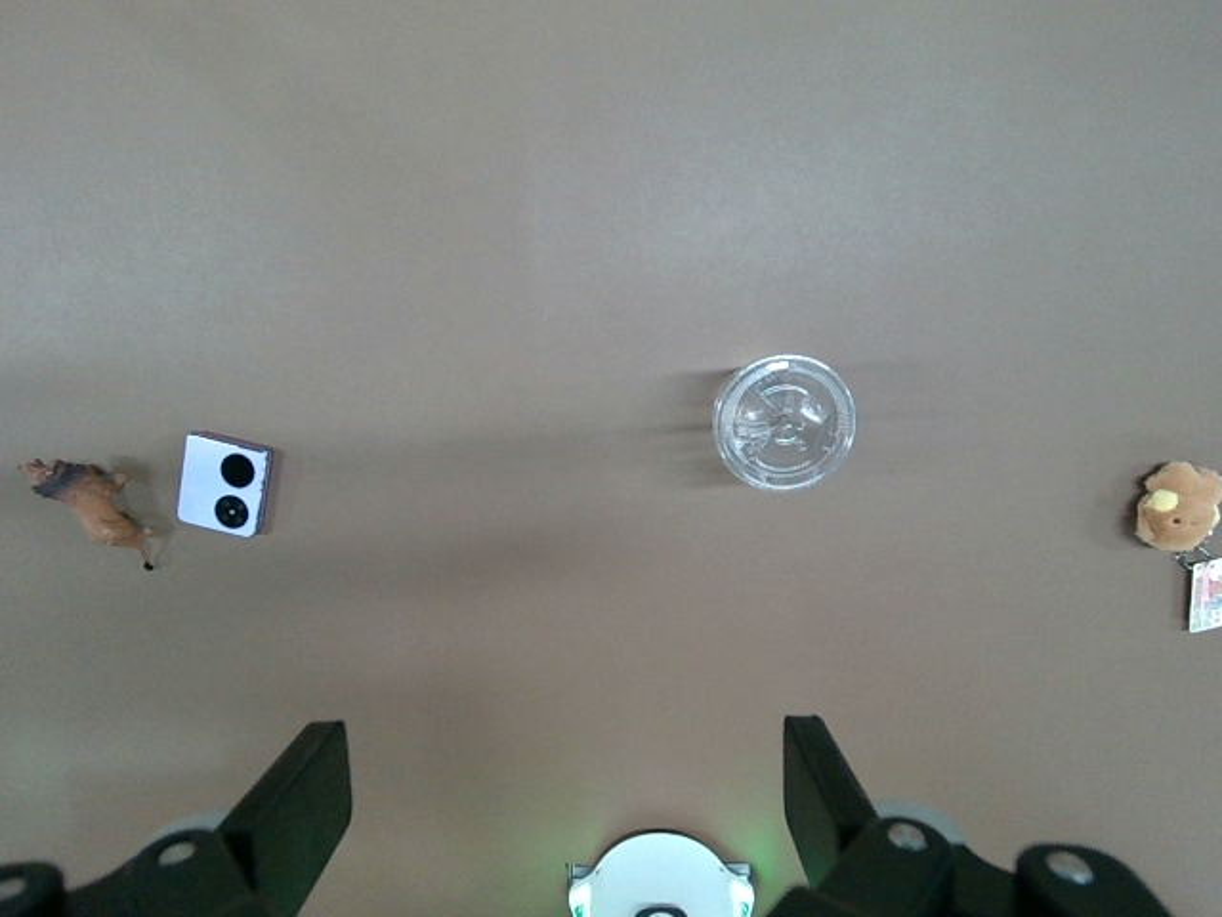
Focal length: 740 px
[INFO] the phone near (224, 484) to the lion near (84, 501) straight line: 12 centimeters.
